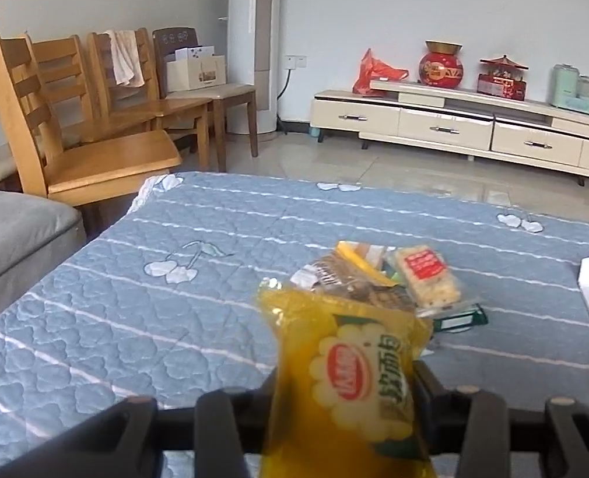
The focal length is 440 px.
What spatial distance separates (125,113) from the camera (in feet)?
6.226

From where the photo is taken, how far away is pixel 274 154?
2666mm

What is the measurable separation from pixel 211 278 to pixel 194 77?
208.7 cm

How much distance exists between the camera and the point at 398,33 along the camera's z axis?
261.7 cm

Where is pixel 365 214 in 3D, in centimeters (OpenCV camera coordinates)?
(9.6, -3.4, 59.0)

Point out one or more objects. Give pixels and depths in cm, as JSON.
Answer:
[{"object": "yellow snack packet", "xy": [351, 380], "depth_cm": 10.5}]

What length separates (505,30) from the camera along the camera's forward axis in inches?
92.11

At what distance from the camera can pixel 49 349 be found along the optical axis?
1.133 ft

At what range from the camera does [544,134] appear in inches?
90.06

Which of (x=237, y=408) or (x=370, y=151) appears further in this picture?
(x=370, y=151)

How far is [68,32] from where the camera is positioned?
1.730 metres

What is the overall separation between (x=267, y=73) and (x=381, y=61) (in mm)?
780

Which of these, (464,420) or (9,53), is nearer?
(464,420)

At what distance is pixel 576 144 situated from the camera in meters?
2.226

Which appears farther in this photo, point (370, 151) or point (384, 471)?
point (370, 151)

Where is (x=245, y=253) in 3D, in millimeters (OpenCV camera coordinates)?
(-57, 17, 498)

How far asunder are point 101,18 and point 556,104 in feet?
8.804

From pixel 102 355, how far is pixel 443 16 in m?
2.854
